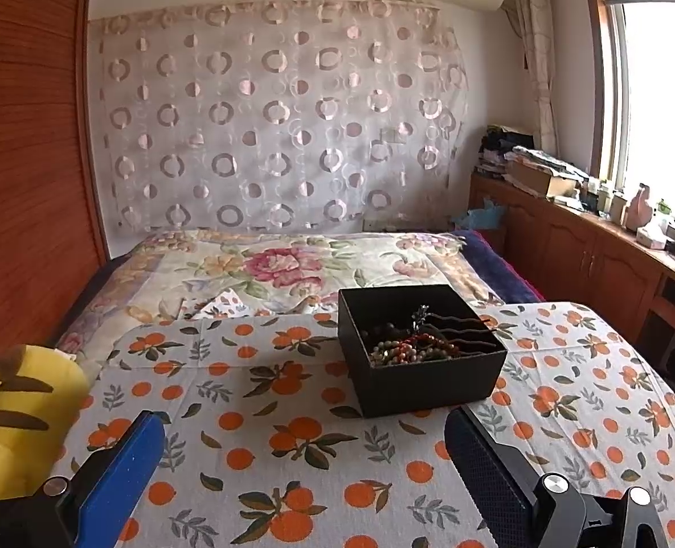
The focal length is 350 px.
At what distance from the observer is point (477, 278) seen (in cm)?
122.1

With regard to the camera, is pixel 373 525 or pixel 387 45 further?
pixel 387 45

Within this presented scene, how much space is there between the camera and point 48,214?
2.505ft

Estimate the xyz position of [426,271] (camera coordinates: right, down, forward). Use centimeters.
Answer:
(31.7, -1.2, 121.7)

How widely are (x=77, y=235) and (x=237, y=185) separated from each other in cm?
119.7

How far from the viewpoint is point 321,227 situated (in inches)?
88.74

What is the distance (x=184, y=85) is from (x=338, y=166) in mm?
1075

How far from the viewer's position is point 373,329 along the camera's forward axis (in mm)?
374

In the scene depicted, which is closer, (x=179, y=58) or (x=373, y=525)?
(x=373, y=525)

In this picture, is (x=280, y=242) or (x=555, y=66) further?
(x=555, y=66)

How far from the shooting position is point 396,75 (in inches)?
74.93

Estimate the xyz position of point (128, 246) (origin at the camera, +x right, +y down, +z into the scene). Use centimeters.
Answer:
(-137.8, -21.5, 203.3)

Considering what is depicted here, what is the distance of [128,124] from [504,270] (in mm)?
2161

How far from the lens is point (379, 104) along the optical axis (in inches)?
77.59

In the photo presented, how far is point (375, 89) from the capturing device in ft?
6.319

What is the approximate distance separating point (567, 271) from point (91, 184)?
208.0cm

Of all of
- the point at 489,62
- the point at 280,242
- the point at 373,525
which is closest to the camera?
the point at 373,525

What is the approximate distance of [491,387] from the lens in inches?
11.44

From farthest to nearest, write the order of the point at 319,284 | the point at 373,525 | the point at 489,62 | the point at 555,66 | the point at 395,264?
the point at 489,62
the point at 555,66
the point at 395,264
the point at 319,284
the point at 373,525

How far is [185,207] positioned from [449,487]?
7.107ft

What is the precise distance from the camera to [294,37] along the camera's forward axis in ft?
5.662

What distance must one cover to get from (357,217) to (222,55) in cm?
134.0

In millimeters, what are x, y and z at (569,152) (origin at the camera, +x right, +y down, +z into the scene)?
(1458, -799, 1752)
